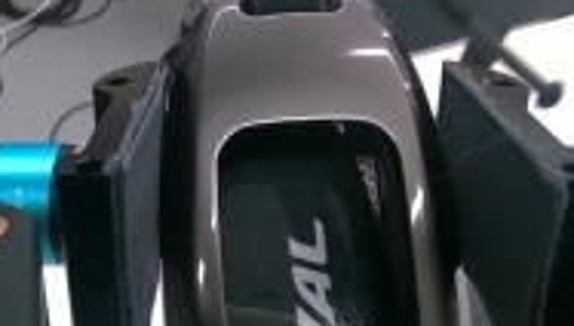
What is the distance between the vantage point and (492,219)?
8.8 cm

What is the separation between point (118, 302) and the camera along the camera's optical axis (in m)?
0.079

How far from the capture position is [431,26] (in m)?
0.198

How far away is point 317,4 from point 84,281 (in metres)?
0.054

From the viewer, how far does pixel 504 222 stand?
84 millimetres

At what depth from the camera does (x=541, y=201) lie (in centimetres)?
7.6

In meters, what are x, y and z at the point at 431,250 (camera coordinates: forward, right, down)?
(0.093, 0.019, 0.012)

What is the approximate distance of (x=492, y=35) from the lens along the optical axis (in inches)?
8.24

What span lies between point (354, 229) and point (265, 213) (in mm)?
13

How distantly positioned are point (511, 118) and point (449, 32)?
0.398 feet

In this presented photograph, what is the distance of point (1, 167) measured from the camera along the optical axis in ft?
0.264

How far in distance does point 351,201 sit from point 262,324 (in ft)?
0.068

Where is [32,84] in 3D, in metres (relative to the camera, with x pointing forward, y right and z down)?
(1.286, -0.507, -0.155)

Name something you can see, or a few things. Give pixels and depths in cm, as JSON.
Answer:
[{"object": "glossy dark-brown car key fob", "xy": [302, 250], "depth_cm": 9.3}]

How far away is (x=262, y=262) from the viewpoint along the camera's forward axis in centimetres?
9.2
